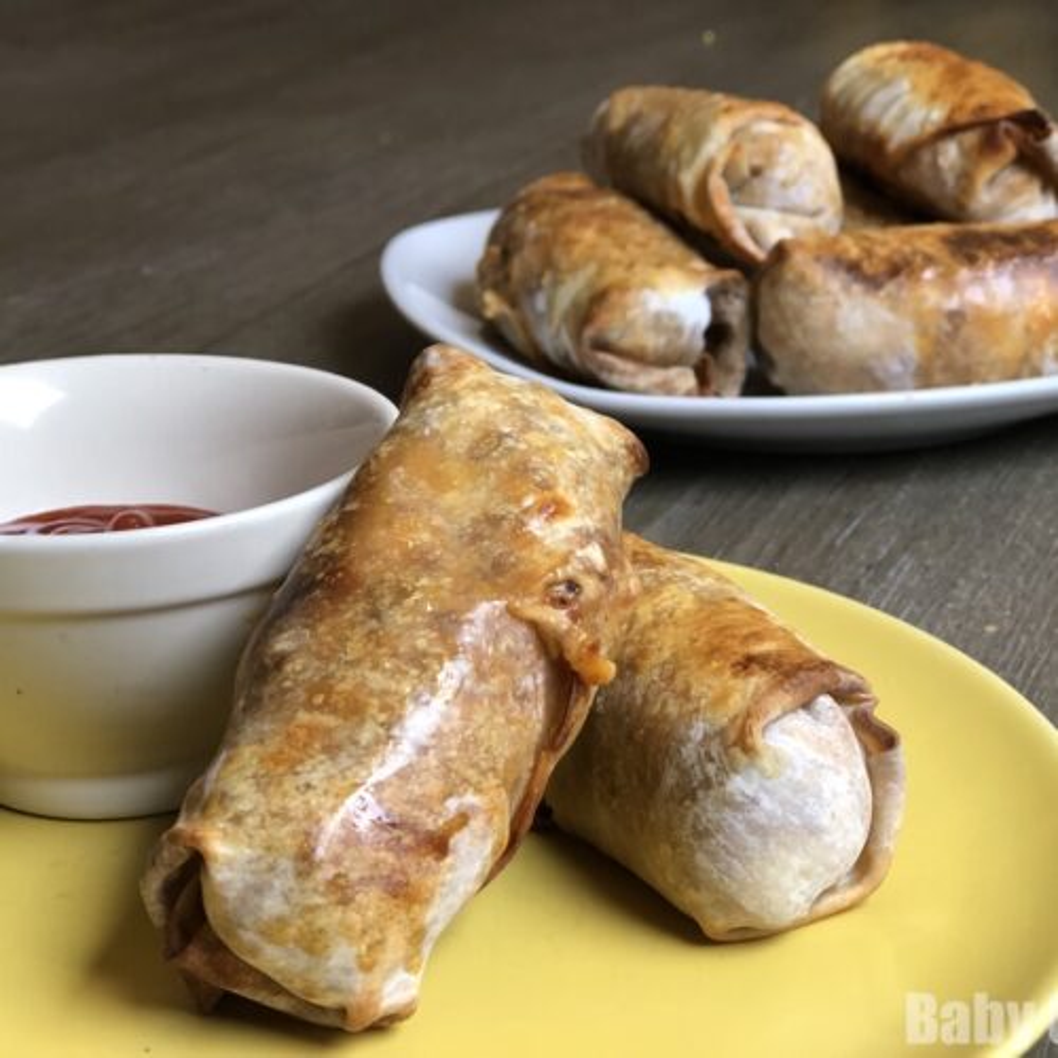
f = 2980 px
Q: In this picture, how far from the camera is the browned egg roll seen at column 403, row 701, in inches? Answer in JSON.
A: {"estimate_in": 17.2}
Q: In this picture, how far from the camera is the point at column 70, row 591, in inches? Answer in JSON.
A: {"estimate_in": 18.9}
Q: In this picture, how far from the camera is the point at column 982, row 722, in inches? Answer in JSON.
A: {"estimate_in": 19.7}
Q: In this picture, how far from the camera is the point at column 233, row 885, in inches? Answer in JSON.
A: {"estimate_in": 16.6}
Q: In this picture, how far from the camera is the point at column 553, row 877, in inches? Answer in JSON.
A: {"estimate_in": 18.7}
